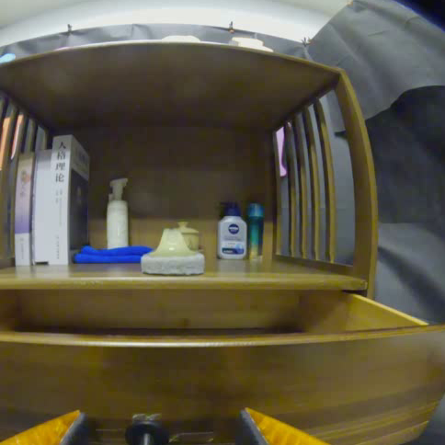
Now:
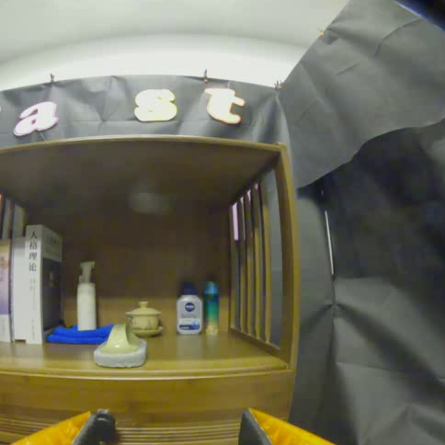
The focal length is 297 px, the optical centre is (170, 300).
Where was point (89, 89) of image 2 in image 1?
[110, 35]
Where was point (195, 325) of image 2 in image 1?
[239, 249]
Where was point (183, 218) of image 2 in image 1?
[224, 141]
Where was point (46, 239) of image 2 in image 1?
[75, 151]
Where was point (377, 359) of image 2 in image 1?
[416, 309]
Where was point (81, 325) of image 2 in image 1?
[112, 245]
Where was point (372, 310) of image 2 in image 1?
[411, 257]
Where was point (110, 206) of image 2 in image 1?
[144, 126]
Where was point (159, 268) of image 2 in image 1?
[198, 190]
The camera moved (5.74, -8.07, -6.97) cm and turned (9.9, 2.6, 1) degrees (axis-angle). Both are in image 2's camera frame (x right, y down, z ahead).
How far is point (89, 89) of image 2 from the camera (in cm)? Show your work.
Match in image 1: (110, 35)
Lens distortion: too large to triangulate
Depth ≈ 99.5 cm
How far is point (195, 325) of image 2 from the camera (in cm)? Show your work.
Match in image 1: (239, 249)
Lens distortion: too large to triangulate
Depth ≈ 69.7 cm
